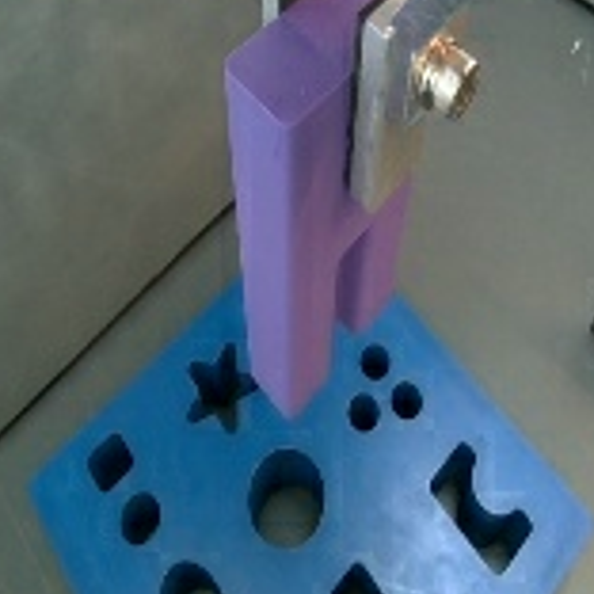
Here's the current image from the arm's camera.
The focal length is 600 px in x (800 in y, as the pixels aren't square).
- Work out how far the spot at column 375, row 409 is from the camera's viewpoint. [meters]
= 0.36
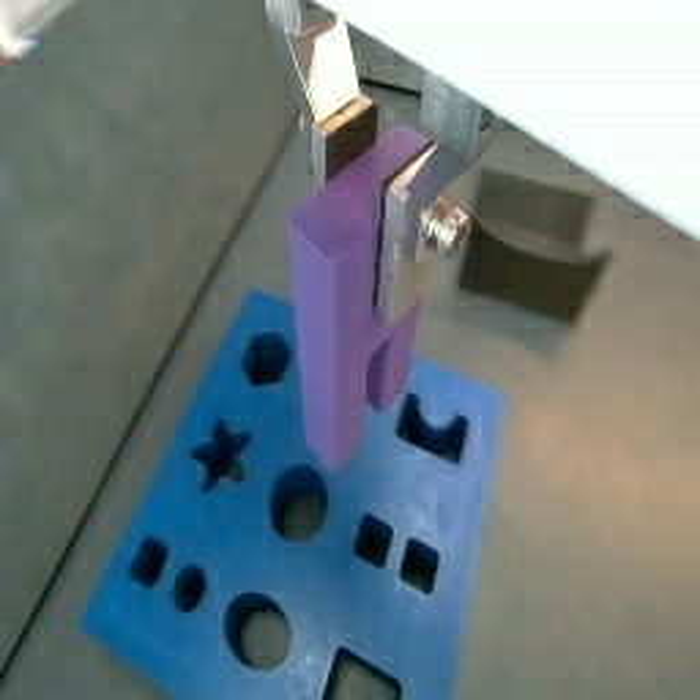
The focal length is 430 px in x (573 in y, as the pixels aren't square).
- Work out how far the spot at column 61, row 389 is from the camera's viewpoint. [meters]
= 0.33
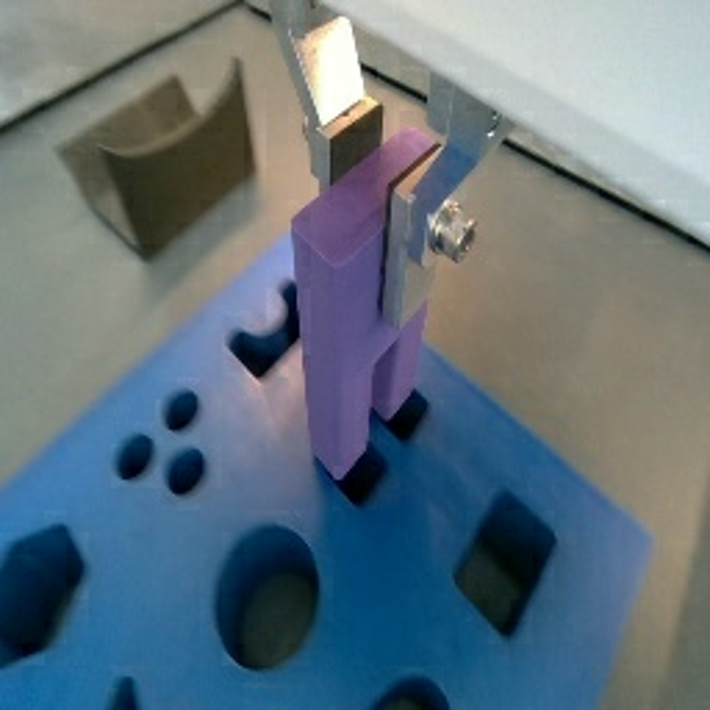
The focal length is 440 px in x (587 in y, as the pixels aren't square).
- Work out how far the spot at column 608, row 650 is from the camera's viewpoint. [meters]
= 0.16
